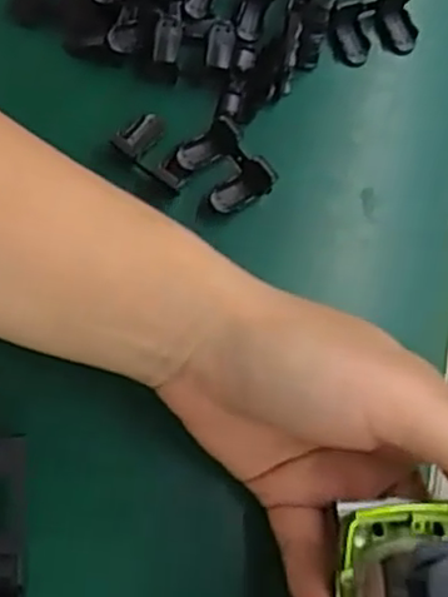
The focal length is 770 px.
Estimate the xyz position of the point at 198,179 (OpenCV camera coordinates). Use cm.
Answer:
(-1.1, -5.0, 31.7)

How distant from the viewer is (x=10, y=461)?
0.277 metres

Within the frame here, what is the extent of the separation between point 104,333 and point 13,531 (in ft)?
0.260

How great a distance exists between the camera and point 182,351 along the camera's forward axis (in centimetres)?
25.1

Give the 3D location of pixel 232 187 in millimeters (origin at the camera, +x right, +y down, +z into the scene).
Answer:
(3, -47, 319)

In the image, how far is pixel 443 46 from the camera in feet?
1.150

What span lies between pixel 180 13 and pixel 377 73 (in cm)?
9.2

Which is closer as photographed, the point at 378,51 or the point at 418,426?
the point at 418,426

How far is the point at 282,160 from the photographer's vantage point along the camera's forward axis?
33.1cm

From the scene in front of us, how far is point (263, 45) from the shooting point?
33.2 cm

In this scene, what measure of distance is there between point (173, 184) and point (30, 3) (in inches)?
4.37

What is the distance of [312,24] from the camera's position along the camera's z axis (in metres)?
0.309

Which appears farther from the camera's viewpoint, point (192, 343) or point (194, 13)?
point (194, 13)

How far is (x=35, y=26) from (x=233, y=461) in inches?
8.17

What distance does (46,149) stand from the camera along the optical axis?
10.48 inches

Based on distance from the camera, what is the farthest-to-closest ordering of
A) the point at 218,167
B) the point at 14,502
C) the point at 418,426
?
the point at 218,167
the point at 14,502
the point at 418,426

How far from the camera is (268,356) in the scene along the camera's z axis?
0.237 m

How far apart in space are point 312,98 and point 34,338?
0.546 ft

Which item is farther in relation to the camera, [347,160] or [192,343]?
[347,160]

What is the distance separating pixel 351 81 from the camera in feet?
1.136

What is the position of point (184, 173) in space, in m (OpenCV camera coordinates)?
(-0.016, -0.052, 0.316)

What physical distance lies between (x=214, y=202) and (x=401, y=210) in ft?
0.268

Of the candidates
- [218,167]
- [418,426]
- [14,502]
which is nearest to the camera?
[418,426]
